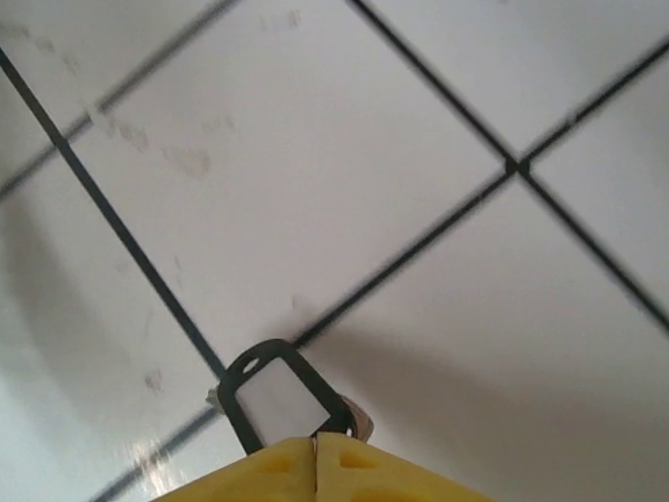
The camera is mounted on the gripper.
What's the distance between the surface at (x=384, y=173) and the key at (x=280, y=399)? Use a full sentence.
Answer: Measured in 3D, the distance from the surface at (x=384, y=173) to the key at (x=280, y=399) is 6.9 cm.
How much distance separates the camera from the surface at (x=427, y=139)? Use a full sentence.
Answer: Looking through the camera, the surface at (x=427, y=139) is about 15.5 cm away.
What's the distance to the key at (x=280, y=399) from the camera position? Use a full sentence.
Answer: The range from the camera to the key at (x=280, y=399) is 13.4 cm.
